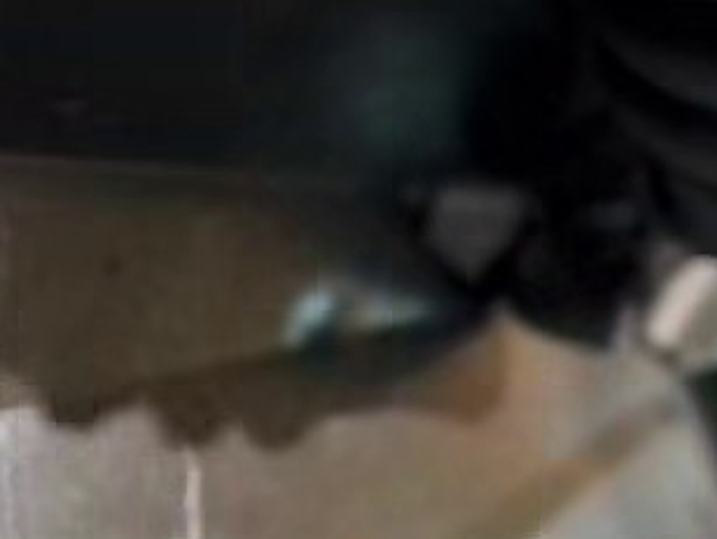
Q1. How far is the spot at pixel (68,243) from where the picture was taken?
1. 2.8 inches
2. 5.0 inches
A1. 1. 2.8 inches

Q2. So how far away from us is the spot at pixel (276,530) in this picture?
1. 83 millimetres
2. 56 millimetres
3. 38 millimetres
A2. 1. 83 millimetres

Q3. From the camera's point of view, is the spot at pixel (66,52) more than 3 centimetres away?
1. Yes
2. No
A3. 1. Yes

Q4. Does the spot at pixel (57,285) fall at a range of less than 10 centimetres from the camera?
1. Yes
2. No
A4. 1. Yes

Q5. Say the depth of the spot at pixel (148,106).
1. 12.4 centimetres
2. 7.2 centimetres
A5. 2. 7.2 centimetres

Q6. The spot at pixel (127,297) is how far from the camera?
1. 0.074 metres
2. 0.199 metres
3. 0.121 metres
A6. 1. 0.074 metres

